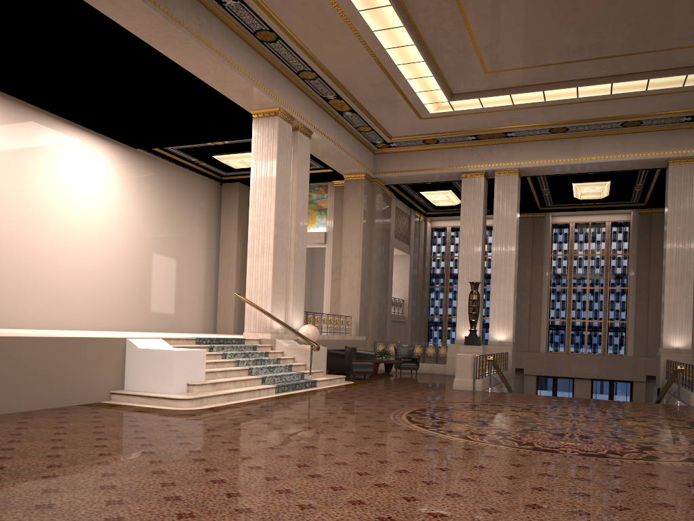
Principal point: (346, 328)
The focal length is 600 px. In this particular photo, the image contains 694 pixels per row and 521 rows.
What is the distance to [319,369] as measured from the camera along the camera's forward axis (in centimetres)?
1389

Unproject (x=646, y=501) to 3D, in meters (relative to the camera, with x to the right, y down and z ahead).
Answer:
(2.24, 1.29, 4.45)

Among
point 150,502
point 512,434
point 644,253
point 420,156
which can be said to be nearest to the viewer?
point 150,502

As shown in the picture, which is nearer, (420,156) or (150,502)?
(150,502)

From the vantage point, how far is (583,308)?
79.5 feet

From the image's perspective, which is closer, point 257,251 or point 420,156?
point 257,251

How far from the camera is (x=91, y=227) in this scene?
16.1 metres

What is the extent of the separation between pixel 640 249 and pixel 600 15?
44.1ft

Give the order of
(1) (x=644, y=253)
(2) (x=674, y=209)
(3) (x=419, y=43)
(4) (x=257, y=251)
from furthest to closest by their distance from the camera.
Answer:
(1) (x=644, y=253) > (2) (x=674, y=209) > (4) (x=257, y=251) > (3) (x=419, y=43)

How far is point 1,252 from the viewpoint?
1371 cm

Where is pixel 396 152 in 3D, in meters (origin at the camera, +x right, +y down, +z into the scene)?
(1.62, -5.76, 19.46)

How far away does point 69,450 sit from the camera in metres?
5.48

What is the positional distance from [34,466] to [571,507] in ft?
13.6

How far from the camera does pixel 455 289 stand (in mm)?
26220

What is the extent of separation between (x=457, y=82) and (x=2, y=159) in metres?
10.9

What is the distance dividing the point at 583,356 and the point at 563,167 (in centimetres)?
847

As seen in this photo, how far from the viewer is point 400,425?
25.4ft

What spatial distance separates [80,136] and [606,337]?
1993cm

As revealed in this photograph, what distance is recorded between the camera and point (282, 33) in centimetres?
1219

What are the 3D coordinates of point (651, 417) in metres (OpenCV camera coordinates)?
(4.95, 1.43, 9.69)

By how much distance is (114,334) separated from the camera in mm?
11534

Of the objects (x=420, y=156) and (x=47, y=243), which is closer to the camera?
(x=47, y=243)

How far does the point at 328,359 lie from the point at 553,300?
12.5 m
